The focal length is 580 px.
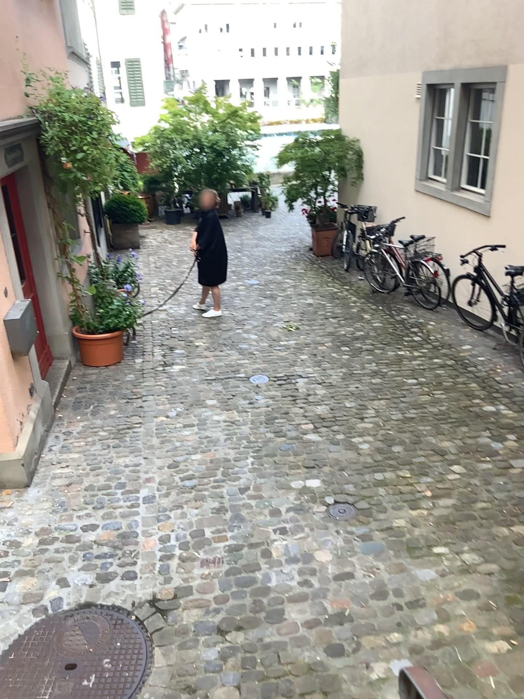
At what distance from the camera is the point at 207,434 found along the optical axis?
14.9 feet

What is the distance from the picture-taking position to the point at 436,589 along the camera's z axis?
2961 millimetres

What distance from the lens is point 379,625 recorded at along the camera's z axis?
9.06ft

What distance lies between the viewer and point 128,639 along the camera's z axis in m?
2.78

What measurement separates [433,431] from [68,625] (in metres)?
2.89

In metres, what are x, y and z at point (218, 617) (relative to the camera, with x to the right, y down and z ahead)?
(-0.21, 1.36, 2.88)

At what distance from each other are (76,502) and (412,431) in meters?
2.50

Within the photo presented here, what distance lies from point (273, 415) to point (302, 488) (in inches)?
42.3

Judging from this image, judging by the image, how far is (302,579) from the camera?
10.1 feet

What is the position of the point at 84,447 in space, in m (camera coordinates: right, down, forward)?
(-1.33, 0.80, 4.38)

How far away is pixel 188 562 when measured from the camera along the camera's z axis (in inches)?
127

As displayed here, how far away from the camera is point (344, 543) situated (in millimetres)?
3324

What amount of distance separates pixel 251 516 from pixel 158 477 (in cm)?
78

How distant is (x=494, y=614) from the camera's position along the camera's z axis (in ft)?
9.22

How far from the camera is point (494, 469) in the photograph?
3.95 m

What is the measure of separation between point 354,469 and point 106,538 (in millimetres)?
1692

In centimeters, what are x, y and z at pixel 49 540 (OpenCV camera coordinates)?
(-124, 117, 342)
